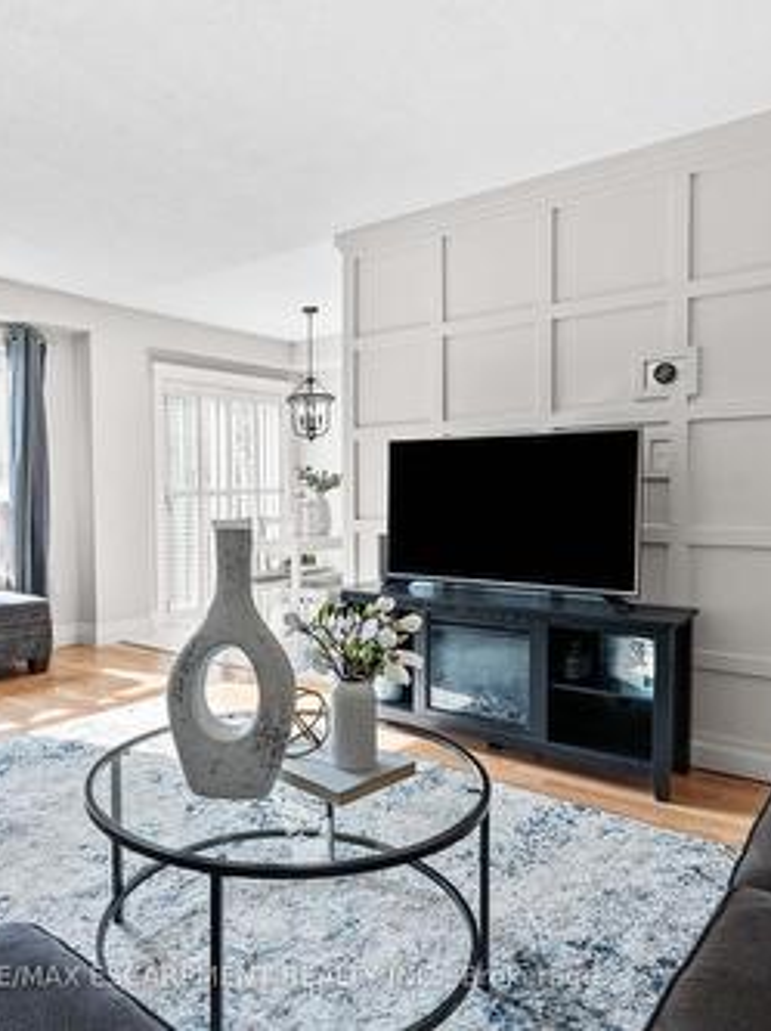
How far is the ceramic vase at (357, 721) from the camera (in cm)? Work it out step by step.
Edge pixels: (352, 681), (355, 774)
Real size ≈ 22.1 cm
Apparent size = √((355 − 352)² + (774 − 681)²) = 93 px
Focal length ≈ 760 px
Distance from the camera = focal length × real size / apparent size = 760 × 22.1 / 93 = 180.6 cm
